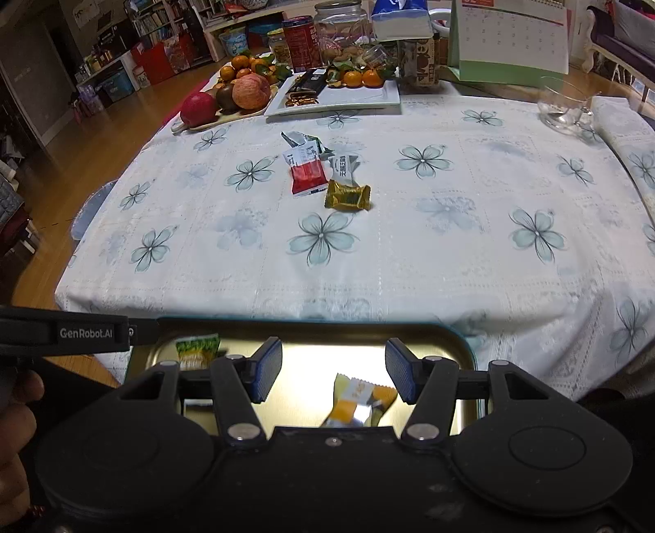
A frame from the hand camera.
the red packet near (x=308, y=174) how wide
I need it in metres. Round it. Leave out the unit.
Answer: 0.04
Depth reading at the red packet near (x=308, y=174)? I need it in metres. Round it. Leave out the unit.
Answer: 0.37
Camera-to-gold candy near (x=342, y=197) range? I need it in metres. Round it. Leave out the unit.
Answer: 0.34
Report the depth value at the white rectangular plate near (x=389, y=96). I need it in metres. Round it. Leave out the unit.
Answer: 0.47
